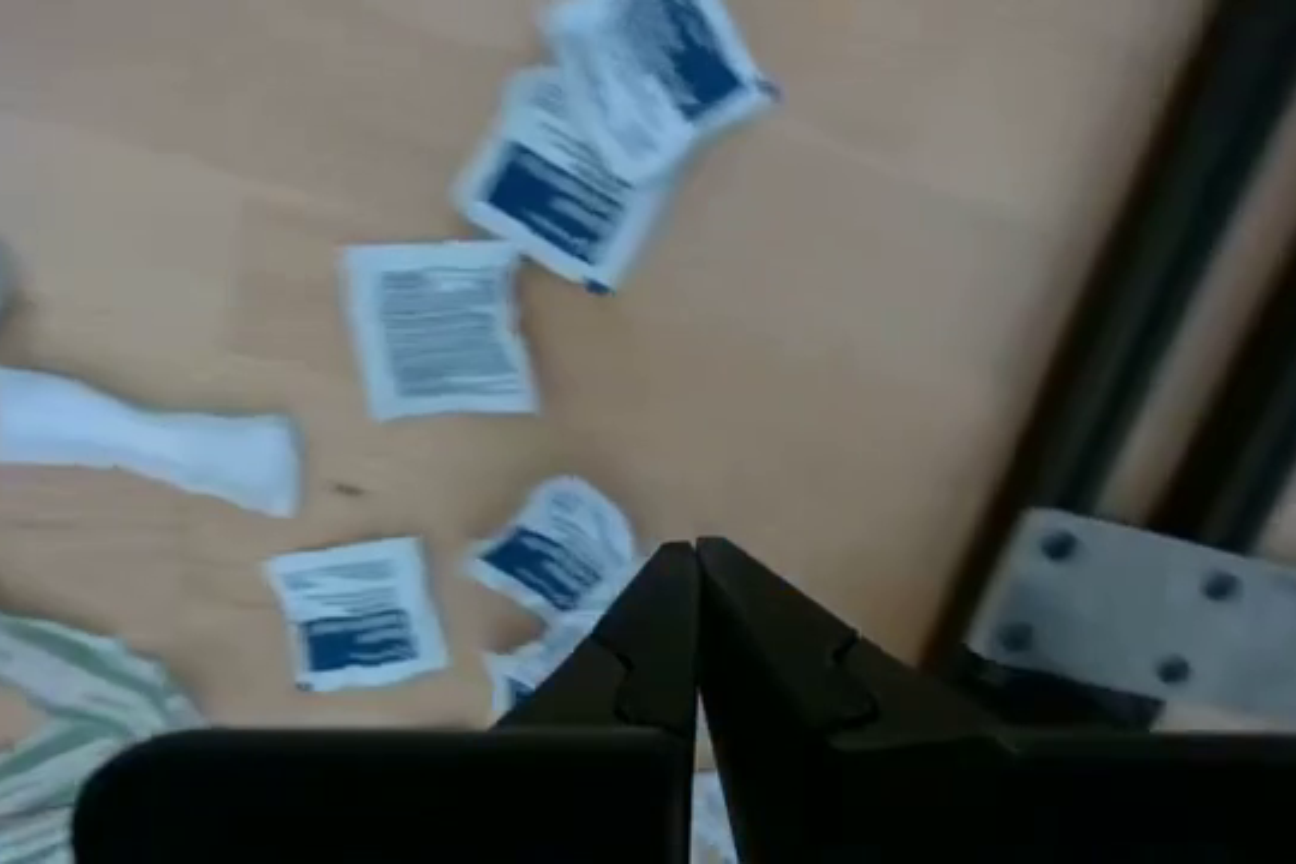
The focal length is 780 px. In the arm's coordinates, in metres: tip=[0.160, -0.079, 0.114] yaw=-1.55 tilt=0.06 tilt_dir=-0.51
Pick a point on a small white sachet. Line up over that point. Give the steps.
Small white sachet: at (363, 622)
Going straight down, the gripper lands at: (637, 375)
Error right in the picture ≈ -0.087 m
Error up in the picture ≈ -0.078 m
Picture right, in the arm's axes = (cos(yaw), sin(yaw)) = (cos(-1.55), sin(-1.55)) = (0.021, -1.000)
Picture up, in the arm's axes = (-sin(yaw), cos(yaw)) = (1.000, 0.021)
Move = error right × picture right + error up × picture up = -0.087 × (0.021, -1.000) + (-0.078) × (1.000, 0.021) = (-0.080, 0.085) m
Target = tip + move = (0.160, -0.079) + (-0.080, 0.085) = (0.080, 0.006) m
Distance to move = √((-0.080)² + 0.085²) = 0.117 m
Lined up before the move (within 0.02 m)? 0.117 ≥ 0.02, so no
